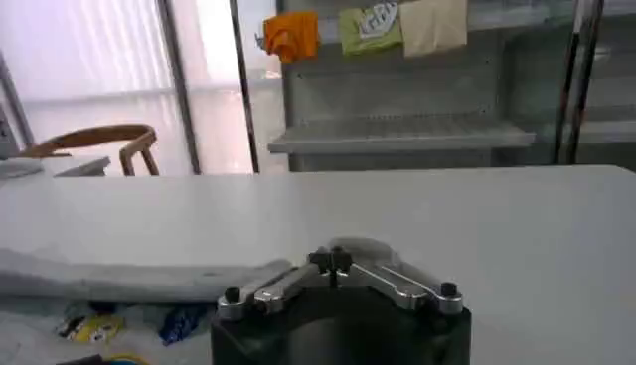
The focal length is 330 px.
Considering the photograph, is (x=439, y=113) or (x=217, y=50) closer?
(x=439, y=113)

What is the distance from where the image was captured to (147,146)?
1630mm

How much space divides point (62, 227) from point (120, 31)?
1.795m

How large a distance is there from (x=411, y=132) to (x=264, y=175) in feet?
2.313

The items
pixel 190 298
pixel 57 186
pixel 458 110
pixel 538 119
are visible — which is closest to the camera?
pixel 190 298

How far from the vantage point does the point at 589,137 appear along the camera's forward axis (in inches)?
39.40

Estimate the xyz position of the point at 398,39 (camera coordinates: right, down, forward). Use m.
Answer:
(0.238, -0.461, 1.009)

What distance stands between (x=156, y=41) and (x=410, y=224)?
193.0cm

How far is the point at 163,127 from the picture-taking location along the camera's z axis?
1.979m

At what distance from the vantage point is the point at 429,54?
3.348ft

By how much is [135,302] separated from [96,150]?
7.143 feet

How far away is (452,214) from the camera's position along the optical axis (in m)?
0.431

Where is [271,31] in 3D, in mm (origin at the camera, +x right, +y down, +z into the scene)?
(-165, -520, 1081)

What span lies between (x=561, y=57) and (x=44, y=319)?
1.214 m

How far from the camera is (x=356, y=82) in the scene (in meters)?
1.445

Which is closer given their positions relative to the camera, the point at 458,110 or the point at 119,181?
the point at 119,181

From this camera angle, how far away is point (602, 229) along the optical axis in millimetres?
367

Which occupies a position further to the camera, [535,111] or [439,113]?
[439,113]

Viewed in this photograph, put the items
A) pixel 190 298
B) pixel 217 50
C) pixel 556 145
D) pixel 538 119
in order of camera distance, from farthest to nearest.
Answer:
pixel 217 50
pixel 538 119
pixel 556 145
pixel 190 298

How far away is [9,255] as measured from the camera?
406 mm

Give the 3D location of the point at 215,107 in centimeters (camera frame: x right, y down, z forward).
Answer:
(-60.2, -45.9, 185.3)

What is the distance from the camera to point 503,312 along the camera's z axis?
0.860ft

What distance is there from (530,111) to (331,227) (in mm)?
1045
